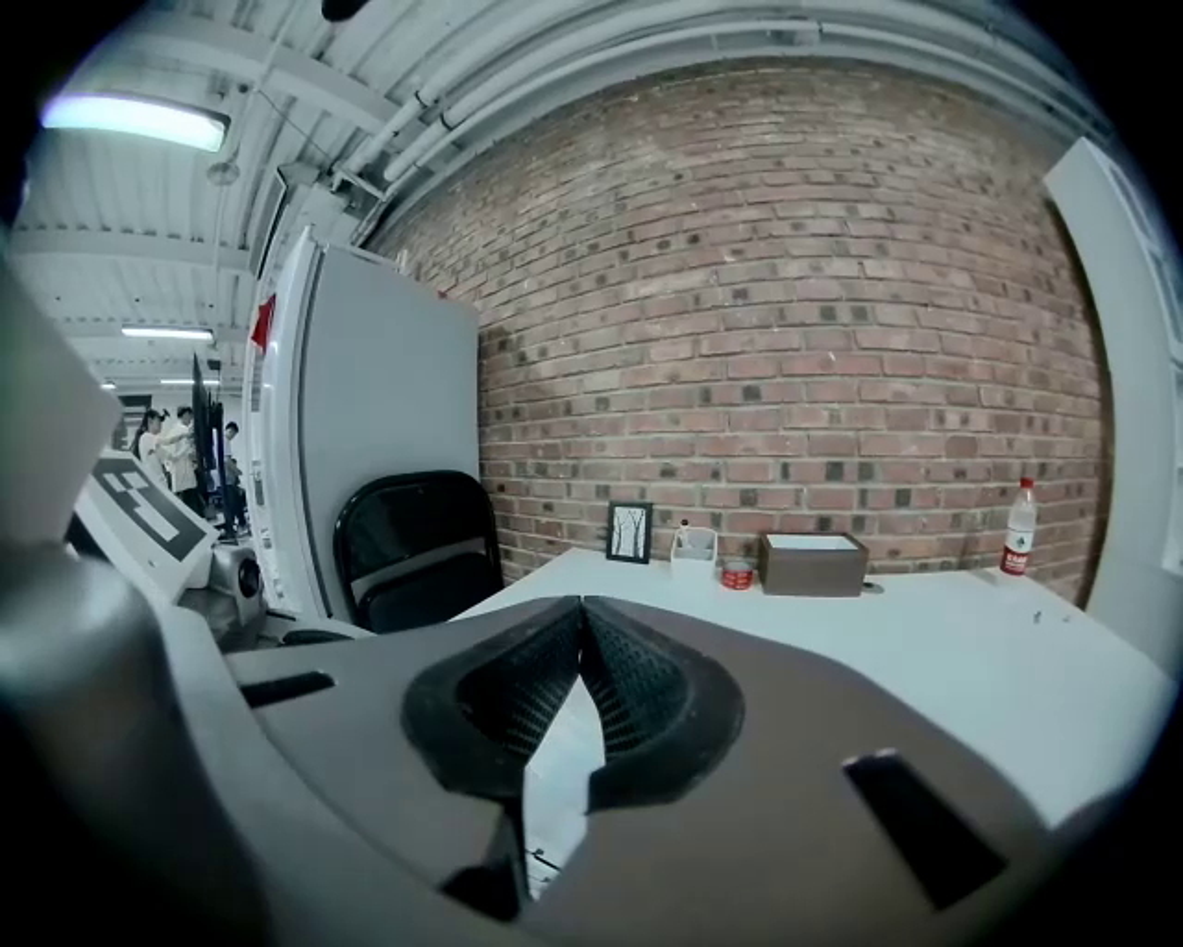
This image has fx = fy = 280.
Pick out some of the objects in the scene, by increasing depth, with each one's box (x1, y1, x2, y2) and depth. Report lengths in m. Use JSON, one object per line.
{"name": "brown tissue box", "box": [758, 533, 869, 597], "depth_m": 0.407}
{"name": "black folding chair", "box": [335, 472, 503, 633], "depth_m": 0.561}
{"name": "white small box", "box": [671, 525, 717, 584], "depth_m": 0.592}
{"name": "black picture frame", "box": [604, 501, 652, 564], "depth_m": 0.660}

